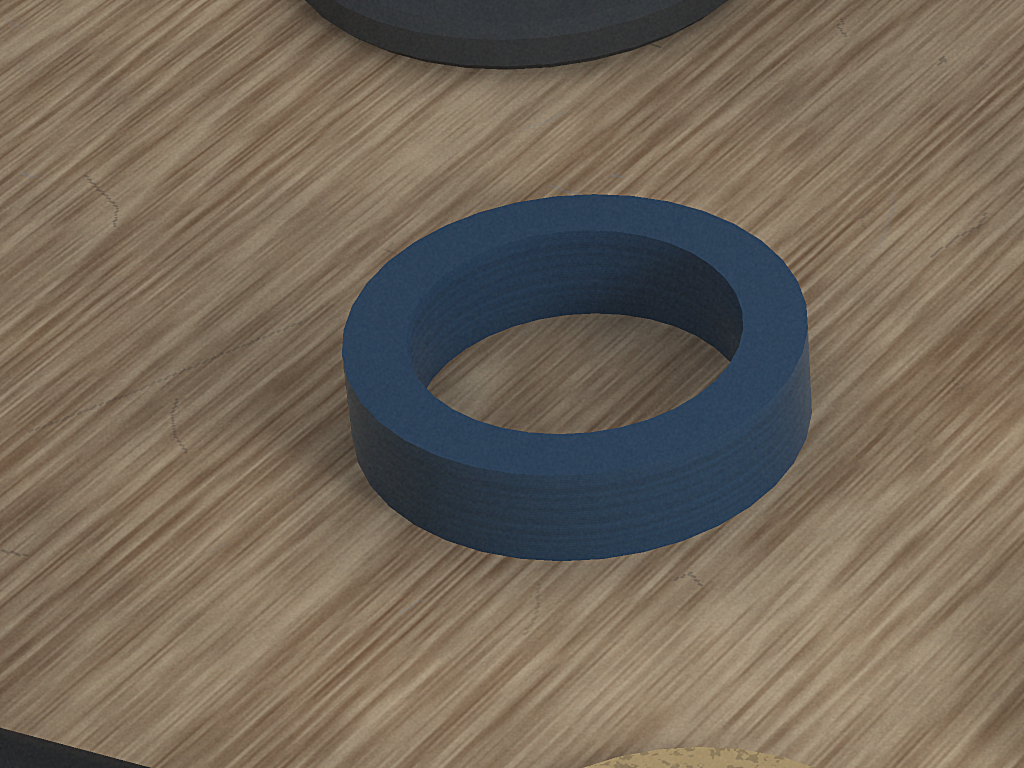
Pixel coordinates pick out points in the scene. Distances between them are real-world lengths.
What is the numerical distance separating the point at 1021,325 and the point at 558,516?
131mm

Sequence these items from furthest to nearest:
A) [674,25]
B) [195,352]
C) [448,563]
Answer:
[674,25] → [195,352] → [448,563]

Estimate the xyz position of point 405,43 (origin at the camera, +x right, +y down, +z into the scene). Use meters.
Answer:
(-0.027, -0.086, 1.146)

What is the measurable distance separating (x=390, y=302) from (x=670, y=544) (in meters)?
0.091

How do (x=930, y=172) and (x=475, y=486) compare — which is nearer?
(x=475, y=486)

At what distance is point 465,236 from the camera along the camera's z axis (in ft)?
3.435

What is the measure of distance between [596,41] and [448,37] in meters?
0.037

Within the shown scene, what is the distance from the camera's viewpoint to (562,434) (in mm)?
985

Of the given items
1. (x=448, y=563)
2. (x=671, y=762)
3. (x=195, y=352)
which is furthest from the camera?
(x=195, y=352)

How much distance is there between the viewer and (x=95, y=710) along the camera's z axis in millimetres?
961

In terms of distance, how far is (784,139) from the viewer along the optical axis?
1.111 meters

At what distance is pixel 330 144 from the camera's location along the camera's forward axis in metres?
1.124

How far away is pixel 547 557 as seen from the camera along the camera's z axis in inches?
38.92

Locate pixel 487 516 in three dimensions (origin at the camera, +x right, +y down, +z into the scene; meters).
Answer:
(-0.005, 0.029, 0.986)

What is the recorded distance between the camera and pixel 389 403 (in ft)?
3.277

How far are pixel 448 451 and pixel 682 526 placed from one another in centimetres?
5.4

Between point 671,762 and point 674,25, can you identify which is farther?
point 674,25

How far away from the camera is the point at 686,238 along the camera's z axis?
1040 mm

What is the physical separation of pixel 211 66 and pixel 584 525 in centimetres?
22.7

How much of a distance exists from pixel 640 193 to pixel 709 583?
14.9 cm

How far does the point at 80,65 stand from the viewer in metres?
1.162

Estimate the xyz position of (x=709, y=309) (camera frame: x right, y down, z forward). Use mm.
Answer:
(45, -17, 1040)
